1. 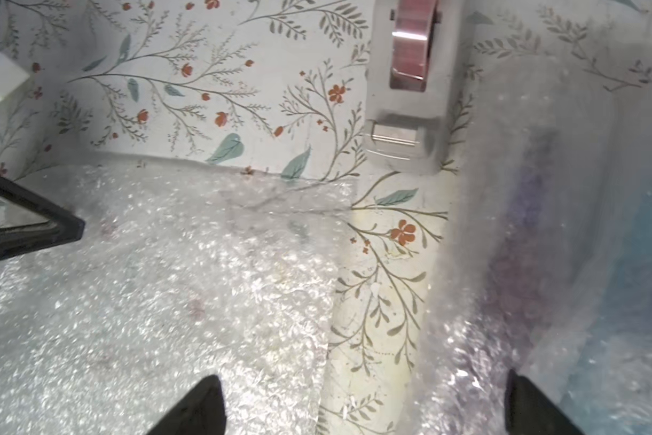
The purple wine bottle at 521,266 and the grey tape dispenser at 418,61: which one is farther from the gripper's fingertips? the grey tape dispenser
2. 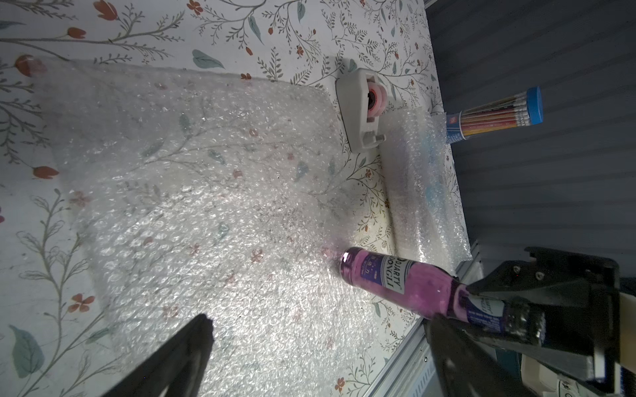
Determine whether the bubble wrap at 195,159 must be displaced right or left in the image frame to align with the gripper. right
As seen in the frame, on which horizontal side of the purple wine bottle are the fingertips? left
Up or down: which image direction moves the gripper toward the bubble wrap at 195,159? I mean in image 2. up
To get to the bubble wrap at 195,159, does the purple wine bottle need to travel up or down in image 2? up
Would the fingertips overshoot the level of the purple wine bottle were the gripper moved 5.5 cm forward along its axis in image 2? no
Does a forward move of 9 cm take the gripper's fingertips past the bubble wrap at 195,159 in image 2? no
